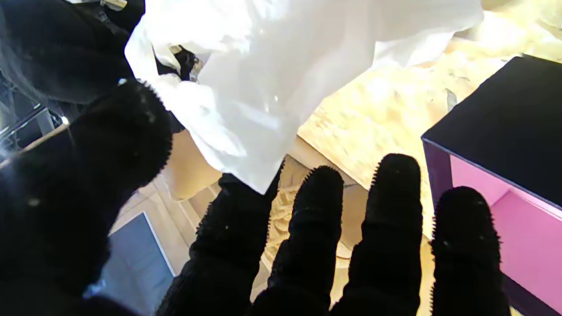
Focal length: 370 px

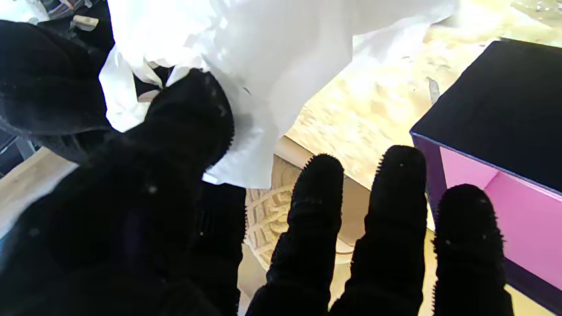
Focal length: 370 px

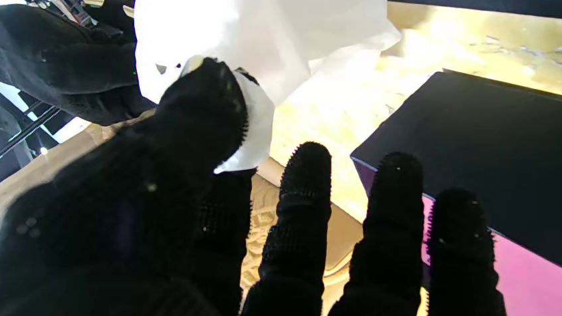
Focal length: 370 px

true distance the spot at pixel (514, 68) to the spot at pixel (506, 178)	6cm
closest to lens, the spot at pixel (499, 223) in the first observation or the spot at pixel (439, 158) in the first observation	the spot at pixel (439, 158) in the first observation
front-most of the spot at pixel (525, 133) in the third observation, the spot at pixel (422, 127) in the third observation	the spot at pixel (525, 133) in the third observation
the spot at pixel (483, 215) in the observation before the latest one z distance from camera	13cm
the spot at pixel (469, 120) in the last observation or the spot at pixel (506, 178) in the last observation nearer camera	the spot at pixel (506, 178) in the last observation
